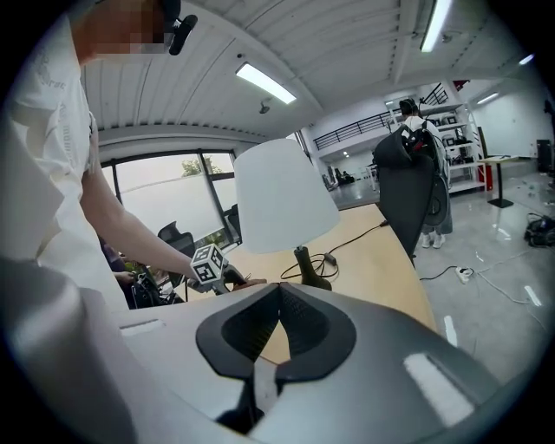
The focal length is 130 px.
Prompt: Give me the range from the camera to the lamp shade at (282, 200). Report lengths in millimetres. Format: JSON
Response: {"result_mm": 187}

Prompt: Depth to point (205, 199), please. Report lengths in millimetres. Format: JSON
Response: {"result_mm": 2498}

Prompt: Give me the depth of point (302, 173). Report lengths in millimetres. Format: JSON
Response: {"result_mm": 201}

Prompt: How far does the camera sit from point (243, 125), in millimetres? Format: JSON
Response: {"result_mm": 2647}

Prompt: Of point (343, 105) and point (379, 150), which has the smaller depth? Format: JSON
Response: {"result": "point (379, 150)"}

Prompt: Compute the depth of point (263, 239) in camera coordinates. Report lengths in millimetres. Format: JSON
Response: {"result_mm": 192}

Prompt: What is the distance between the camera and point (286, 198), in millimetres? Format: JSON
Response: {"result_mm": 188}

